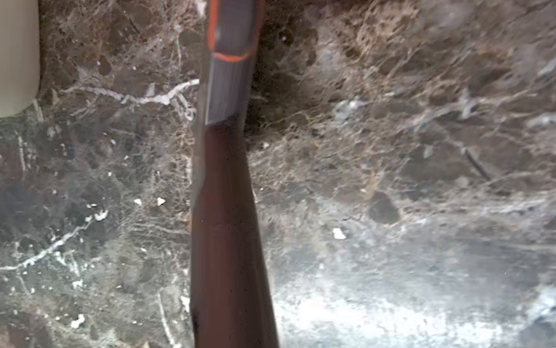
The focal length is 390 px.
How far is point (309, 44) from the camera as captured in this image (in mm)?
229

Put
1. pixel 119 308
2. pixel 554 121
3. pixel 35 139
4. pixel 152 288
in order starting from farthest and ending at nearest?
pixel 35 139
pixel 119 308
pixel 152 288
pixel 554 121

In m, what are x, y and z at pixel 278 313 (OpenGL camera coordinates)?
(-0.002, -0.088, -0.271)

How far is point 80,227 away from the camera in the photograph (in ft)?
1.232

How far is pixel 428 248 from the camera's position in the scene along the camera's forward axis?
218 mm

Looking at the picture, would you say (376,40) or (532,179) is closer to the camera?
(532,179)

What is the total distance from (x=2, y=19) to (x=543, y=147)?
39.9 cm

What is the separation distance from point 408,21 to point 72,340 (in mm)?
440

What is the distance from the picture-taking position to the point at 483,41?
0.191m

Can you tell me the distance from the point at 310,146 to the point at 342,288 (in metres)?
0.082

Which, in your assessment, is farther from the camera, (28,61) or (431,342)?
(28,61)

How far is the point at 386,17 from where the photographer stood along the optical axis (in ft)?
0.682

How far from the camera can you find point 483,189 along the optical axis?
7.92 inches

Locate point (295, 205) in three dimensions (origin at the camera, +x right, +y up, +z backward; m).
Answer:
(0.009, -0.019, -0.251)

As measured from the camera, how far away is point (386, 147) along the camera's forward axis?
0.219 meters

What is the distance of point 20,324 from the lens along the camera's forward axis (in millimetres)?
478

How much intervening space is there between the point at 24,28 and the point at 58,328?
12.24 inches
